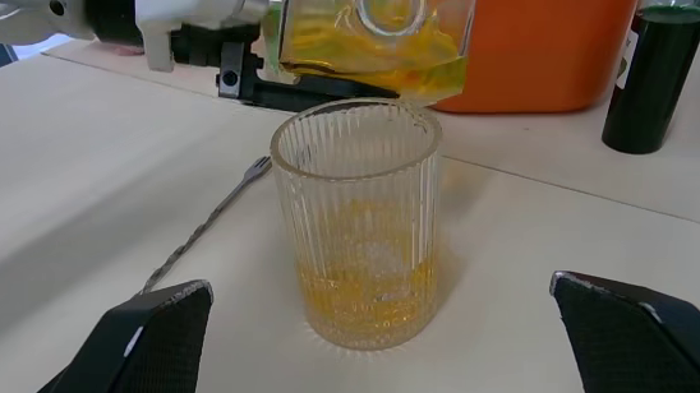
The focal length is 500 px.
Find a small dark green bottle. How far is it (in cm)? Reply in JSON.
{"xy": [655, 75], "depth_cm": 30.3}
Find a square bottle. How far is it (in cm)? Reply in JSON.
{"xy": [374, 28], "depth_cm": 20.7}
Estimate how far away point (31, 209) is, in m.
0.353
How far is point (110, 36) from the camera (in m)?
0.210
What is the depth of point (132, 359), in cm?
6.6
